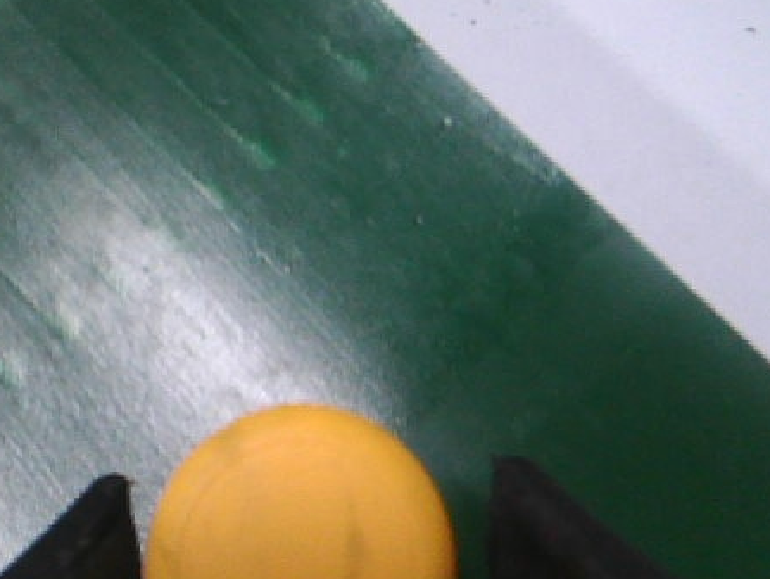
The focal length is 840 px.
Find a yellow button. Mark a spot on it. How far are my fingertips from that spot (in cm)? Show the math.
Where the fingertips would meet: at (320, 531), depth ≈ 11.7 cm
Yellow button: at (299, 562), depth ≈ 10.3 cm
Forward = object depth - fingertip depth = 10.3 - 11.7 = -1.4 cm
Right of the fingertips ≈ -0.3 cm
Down from the fingertips ≈ 0.0 cm
Total distance = sqrt(forward^2 + right^2 + down^2) = sqrt((-1.4)^2 + (-0.3)^2 + 0.0^2) = 1.4 cm
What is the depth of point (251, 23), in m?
0.201
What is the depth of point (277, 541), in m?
0.103
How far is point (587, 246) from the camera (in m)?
0.184
